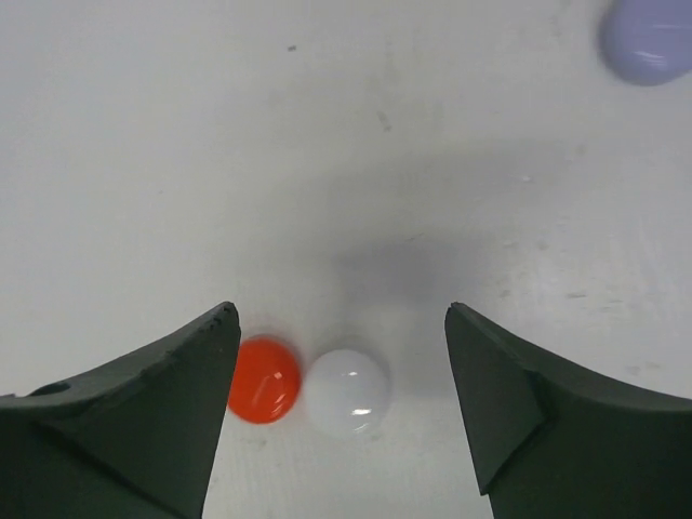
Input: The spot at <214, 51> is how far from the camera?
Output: 26.0 cm
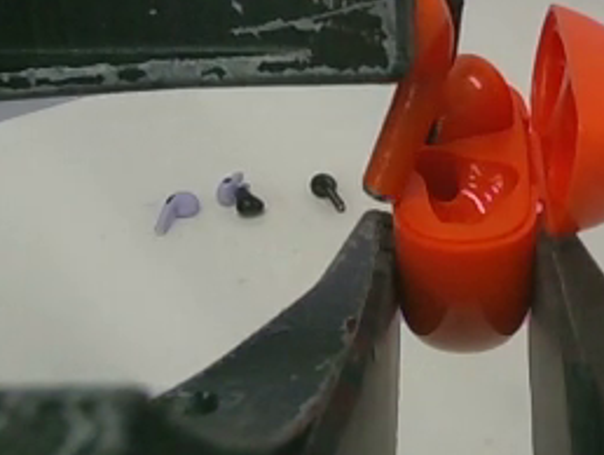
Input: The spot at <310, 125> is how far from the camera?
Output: 64.3 cm
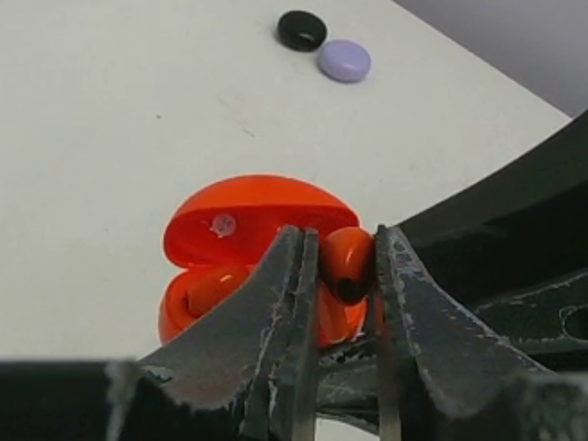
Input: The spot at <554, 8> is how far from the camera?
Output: 69.2 cm
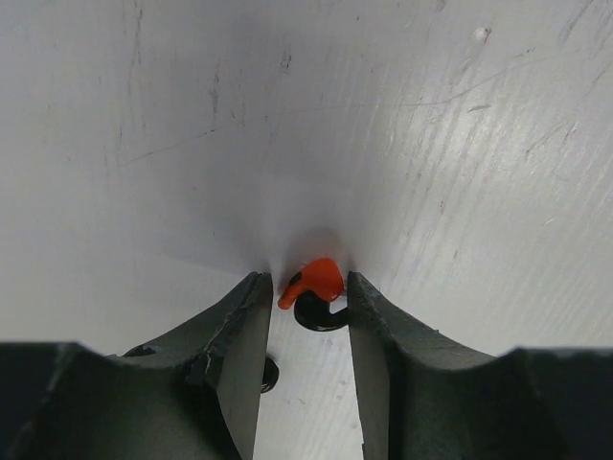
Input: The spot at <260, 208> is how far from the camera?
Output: 13.9 cm
